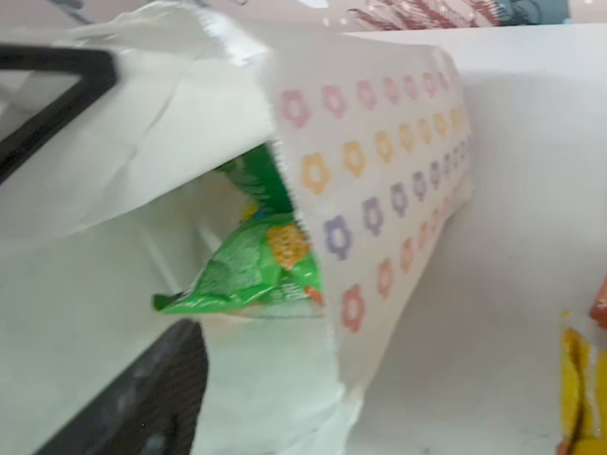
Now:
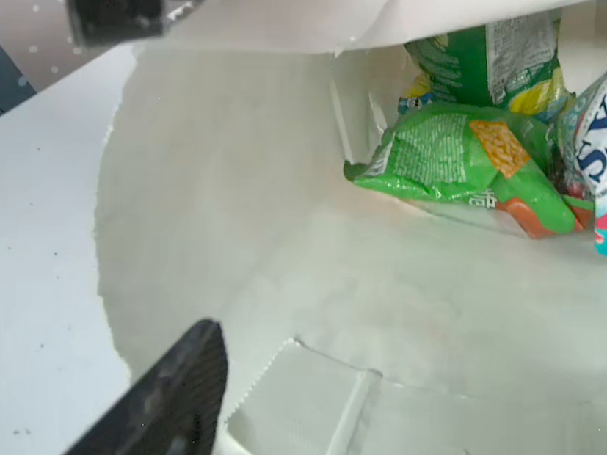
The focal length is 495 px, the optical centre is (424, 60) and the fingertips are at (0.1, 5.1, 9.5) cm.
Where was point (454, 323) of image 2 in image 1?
[245, 405]
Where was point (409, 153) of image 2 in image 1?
[218, 271]
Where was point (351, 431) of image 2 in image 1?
out of view
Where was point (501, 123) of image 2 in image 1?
[291, 224]
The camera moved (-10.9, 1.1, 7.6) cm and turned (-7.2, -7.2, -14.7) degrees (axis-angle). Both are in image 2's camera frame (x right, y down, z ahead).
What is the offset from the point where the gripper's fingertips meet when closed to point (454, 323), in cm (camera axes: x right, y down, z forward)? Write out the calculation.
Same point in image 1: (245, 405)
Lens distortion: small
With the camera's turn undone = (245, 405) rotated by (7.2, 7.2, 14.7) degrees = (257, 266)
Disparity in x = 257 − 454 = -197 px
Pixels from centre = 257 − 424 = -167 px
Depth = (focal length × move right − pixels from centre × move ahead) ÷ disparity = (495 × (-10.9) − (-167) × 7.6) ÷ (-197) = (-5395.5 − (-1269.2)) ÷ (-197) = -4126.3 ÷ (-197) = 20.9 cm
Right of the camera ≈ 1.3 cm
Down from the camera ≈ 10.4 cm
Offset = (right, down, depth) − fingertips = (1.3, 10.4, 20.9) − (0.1, 5.1, 9.5) = (1.2, 5.3, 11.4) cm
If I closed now, would that point be between the fingertips? no
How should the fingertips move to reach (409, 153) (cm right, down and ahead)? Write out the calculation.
Same point in image 1: (218, 271)
Lens distortion: small
With the camera's turn undone = (218, 271) rotated by (7.2, 7.2, 14.7) degrees = (259, 148)
Disparity in x = 259 − 409 = -150 px
Pixels from centre = 259 − 424 = -165 px
Depth = (focal length × move right − pixels from centre × move ahead) ÷ disparity = (495 × (-10.9) − (-165) × 7.6) ÷ (-150) = (-5395.5 − (-1254)) ÷ (-150) = -4141.5 ÷ (-150) = 27.6 cm
Right of the camera ≈ -0.8 cm
Down from the camera ≈ 4.9 cm
Offset = (right, down, depth) − fingertips = (-0.8, 4.9, 27.6) − (0.1, 5.1, 9.5) = (-0.9, -0.2, 18.1) cm
If I closed now, would that point be between the fingertips? no
